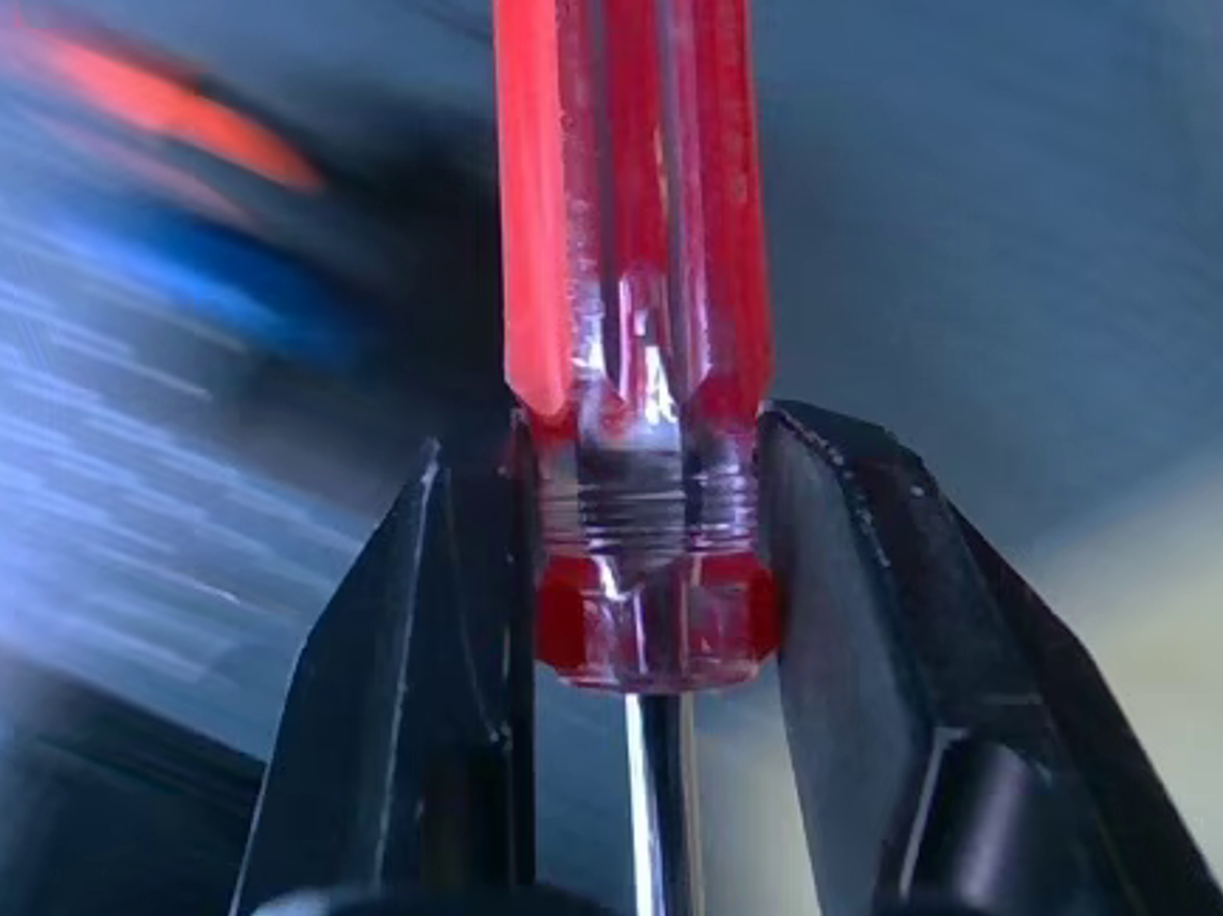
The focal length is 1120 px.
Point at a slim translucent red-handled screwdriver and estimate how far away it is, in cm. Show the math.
Position in the image: (621, 12)
Edge pixels: (507, 340), (766, 331)
Apparent size = √((766 − 507)² + (340 − 331)²) = 259 px
True size ≈ 2.4 cm
Distance from the camera = focal length × true size ÷ apparent size = 1120 × 2.4 ÷ 259 = 10.4 cm
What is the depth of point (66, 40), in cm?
27.9
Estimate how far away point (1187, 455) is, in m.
0.33
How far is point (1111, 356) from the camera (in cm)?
30.8
